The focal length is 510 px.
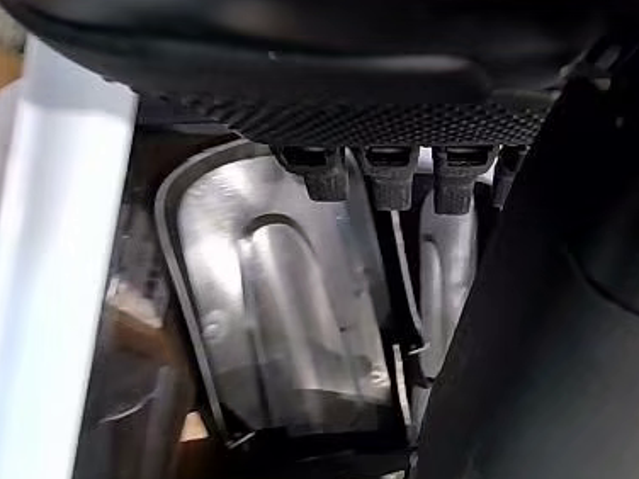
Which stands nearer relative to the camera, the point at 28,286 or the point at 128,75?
the point at 128,75

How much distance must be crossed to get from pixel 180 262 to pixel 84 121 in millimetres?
131

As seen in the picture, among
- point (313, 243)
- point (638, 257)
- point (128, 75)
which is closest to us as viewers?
point (638, 257)

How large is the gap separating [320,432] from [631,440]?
32.3cm

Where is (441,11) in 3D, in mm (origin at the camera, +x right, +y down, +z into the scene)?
(11, -21, 46)

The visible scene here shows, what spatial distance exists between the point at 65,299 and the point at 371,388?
24.3cm

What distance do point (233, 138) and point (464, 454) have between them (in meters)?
0.252

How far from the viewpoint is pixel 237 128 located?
3.72 inches

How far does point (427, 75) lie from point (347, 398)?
13.12 inches

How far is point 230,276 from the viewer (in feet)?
1.016

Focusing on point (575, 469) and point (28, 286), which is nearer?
point (575, 469)

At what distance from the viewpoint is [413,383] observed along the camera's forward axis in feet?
1.230

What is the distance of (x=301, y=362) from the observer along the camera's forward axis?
34.1 cm

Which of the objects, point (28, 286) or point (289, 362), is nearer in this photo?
point (28, 286)

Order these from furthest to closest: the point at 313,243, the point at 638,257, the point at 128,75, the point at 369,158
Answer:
the point at 313,243, the point at 369,158, the point at 128,75, the point at 638,257

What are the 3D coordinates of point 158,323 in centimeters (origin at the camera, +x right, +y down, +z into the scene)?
(-8.6, 4.7, 30.9)

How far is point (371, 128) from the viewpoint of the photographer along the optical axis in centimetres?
8.9

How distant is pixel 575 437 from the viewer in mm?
55

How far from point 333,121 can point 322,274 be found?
253 mm

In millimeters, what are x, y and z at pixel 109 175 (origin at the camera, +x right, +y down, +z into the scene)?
(-63, -19, 176)

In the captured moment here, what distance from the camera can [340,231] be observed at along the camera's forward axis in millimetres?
337

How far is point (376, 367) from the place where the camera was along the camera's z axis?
37.1 cm

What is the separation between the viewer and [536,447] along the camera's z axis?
0.188 feet
